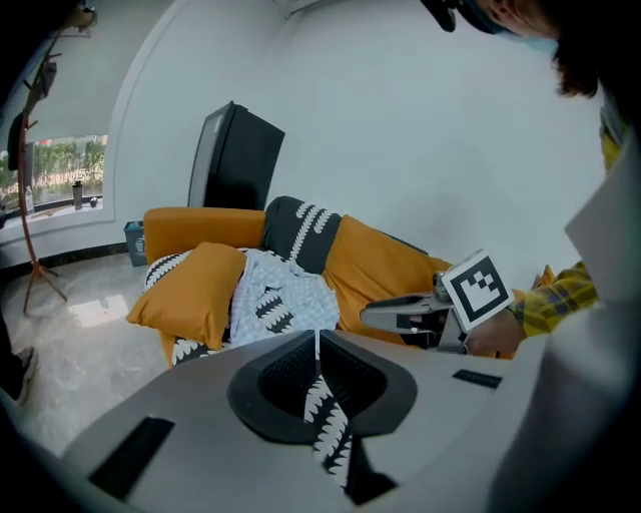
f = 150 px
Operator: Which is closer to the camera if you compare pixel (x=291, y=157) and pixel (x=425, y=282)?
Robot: Pixel (x=425, y=282)
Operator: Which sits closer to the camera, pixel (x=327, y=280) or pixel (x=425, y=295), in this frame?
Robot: Pixel (x=425, y=295)
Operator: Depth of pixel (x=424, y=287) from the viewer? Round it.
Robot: About 35cm
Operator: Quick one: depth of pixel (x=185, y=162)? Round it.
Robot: About 81cm
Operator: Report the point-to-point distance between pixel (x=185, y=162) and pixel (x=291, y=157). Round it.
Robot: About 85cm
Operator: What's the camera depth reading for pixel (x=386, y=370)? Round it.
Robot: About 5cm
